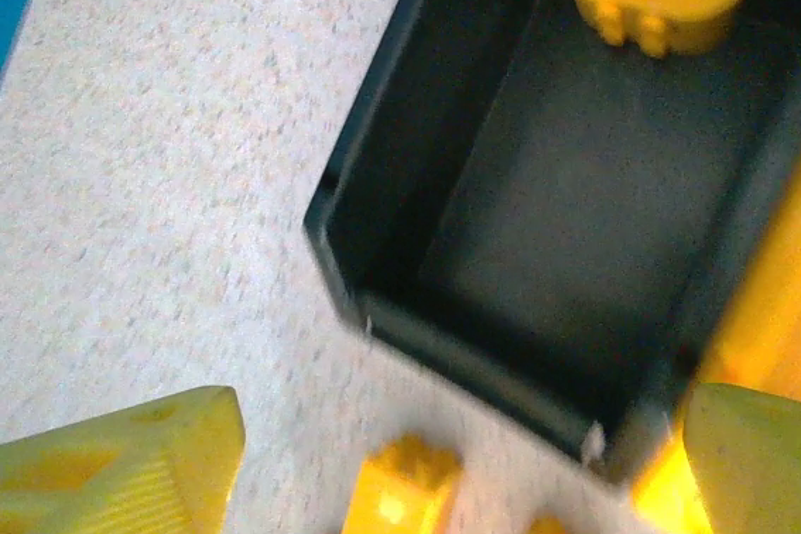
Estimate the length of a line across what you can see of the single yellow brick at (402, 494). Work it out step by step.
Physical span ≈ 3.8 cm
Endpoints: (357, 481), (451, 509)
Span in the image = sqrt((451 - 357)^2 + (509 - 481)^2) = 98 px
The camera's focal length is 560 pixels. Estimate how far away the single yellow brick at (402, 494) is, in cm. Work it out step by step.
Distance = focal length * physical span / span in the image = 560 * 3.8 / 98 = 21.7 cm
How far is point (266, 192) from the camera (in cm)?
28.1
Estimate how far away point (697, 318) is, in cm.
12.9
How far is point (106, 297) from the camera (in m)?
0.318
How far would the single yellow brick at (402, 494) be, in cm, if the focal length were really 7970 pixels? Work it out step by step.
Distance = focal length * physical span / span in the image = 7970 * 3.8 / 98 = 309.0 cm
